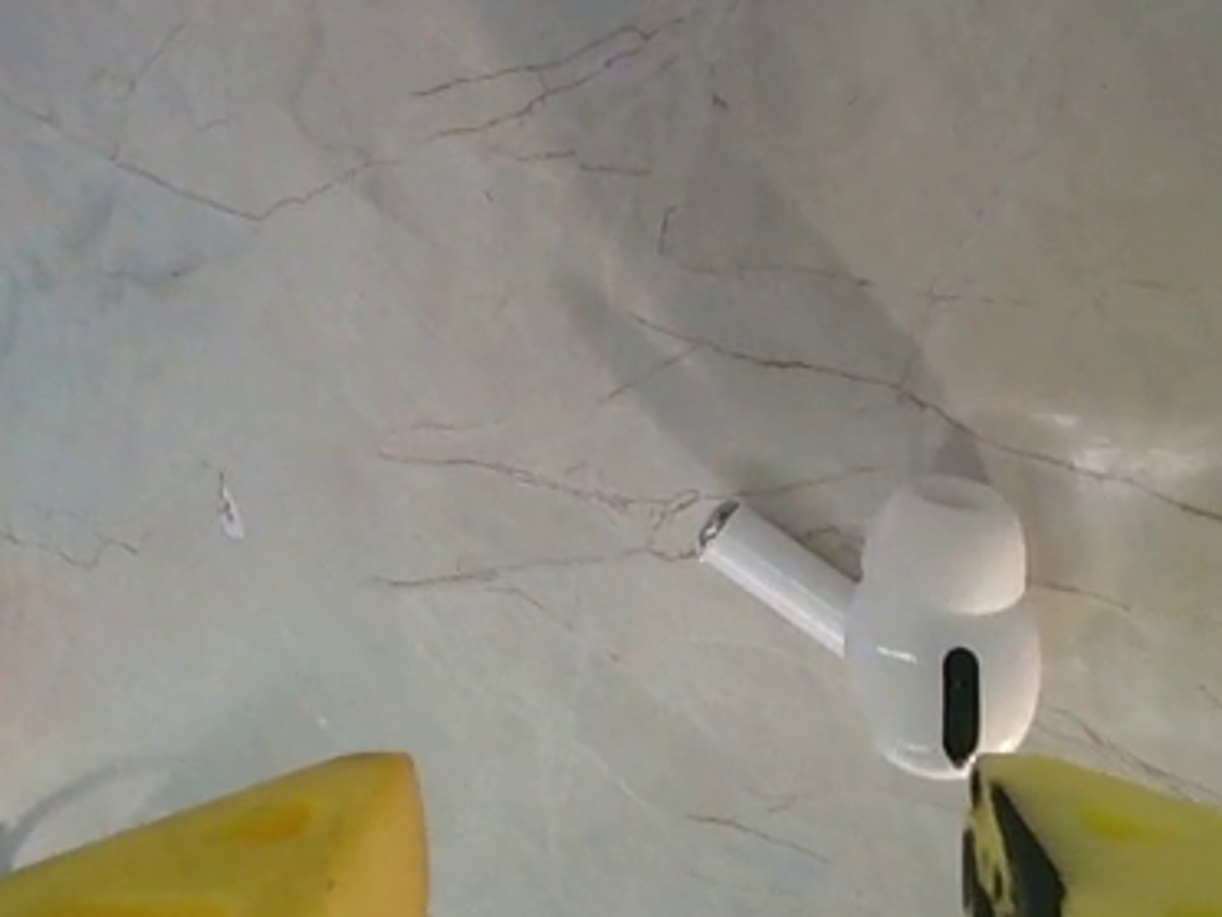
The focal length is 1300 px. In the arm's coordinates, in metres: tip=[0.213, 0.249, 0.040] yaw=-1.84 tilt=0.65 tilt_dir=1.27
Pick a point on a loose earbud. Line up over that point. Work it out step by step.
Loose earbud: at (924, 622)
Going straight down, the gripper lands at: (846, 664)
Offset right in the image ≈ 0.006 m
Offset up in the image ≈ 0.007 m
Image right, in the arm's axes = (cos(yaw), sin(yaw)) = (cos(-1.84), sin(-1.84)) = (-0.266, -0.964)
Image up, in the arm's axes = (-sin(yaw), cos(yaw)) = (0.964, -0.266)
Move = offset right × image right + offset up × image up = 0.006 × (-0.266, -0.964) + 0.007 × (0.964, -0.266) = (0.005, -0.008) m
Goal = tip + move = (0.213, 0.249) + (0.005, -0.008) = (0.218, 0.241) m
Distance to move = √(0.005² + (-0.008)²) = 0.009 m
Already lined up (within 0.02 m)? 0.009 < 0.02, so yes
